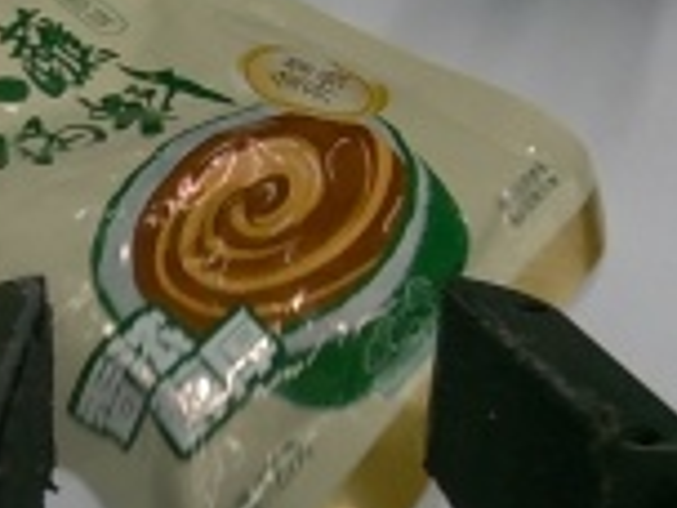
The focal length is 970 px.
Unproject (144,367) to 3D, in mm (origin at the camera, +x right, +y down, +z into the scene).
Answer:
(-28, 16, 138)

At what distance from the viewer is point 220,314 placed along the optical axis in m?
0.146

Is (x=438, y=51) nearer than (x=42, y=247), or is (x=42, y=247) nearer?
(x=42, y=247)

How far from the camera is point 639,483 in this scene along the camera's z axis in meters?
0.075

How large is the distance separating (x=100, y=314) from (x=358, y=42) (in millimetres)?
106

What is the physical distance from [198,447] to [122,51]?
0.322 feet

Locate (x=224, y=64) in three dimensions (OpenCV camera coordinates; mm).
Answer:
(-23, -38, 195)

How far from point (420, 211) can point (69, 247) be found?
0.062m

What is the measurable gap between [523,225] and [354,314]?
1.78 inches

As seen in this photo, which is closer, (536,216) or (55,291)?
(55,291)

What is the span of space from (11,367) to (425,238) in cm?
10.0

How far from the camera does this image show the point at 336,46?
0.219 meters

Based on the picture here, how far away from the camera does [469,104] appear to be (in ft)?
0.684

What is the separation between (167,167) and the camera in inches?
6.48

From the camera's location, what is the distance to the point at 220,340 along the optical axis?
0.470 feet

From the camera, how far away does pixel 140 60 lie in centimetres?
19.8

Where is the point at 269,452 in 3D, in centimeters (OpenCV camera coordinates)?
(-1.0, 2.9, 13.9)

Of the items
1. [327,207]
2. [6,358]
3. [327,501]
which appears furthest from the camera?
[327,207]

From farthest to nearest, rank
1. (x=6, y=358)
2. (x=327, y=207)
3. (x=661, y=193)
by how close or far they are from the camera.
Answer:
(x=661, y=193), (x=327, y=207), (x=6, y=358)

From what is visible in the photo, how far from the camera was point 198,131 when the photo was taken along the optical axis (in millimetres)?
174

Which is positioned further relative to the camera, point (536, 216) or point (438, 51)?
point (438, 51)

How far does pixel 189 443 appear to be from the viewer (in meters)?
0.134
